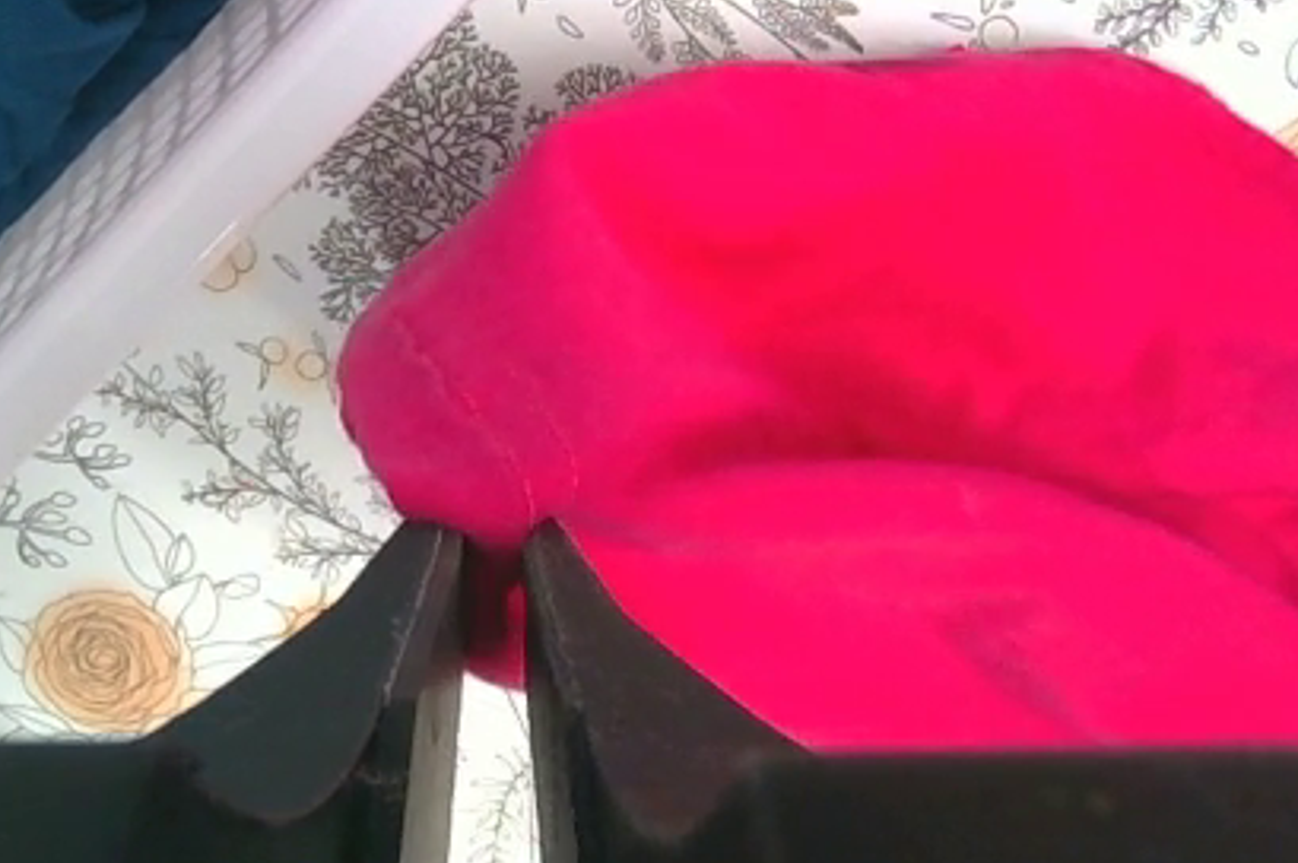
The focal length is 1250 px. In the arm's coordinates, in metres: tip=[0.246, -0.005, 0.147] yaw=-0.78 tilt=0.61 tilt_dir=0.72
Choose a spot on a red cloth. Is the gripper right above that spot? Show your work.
Red cloth: at (982, 401)
Spot straight below the gripper: (484, 539)
Error right in the picture ≈ 0.096 m
Error up in the picture ≈ -0.008 m (measured parallel to the ground, though from here the point appears above the landing spot)
Picture right, in the arm's axes = (cos(yaw), sin(yaw)) = (cos(-0.78), sin(-0.78)) = (0.711, -0.703)
Picture up, in the arm's axes = (-sin(yaw), cos(yaw)) = (0.703, 0.711)
Move = error right · picture right + error up · picture up = 0.096 · (0.711, -0.703) + (-0.008) · (0.703, 0.711) = (0.063, -0.073) m
Goal = tip + move = (0.246, -0.005) + (0.063, -0.073) = (0.309, -0.078) m
Length of the move = √(0.063² + (-0.073)²) = 0.096 m
Lined up (within 0.02 m)? 0.096 ≥ 0.02, so no
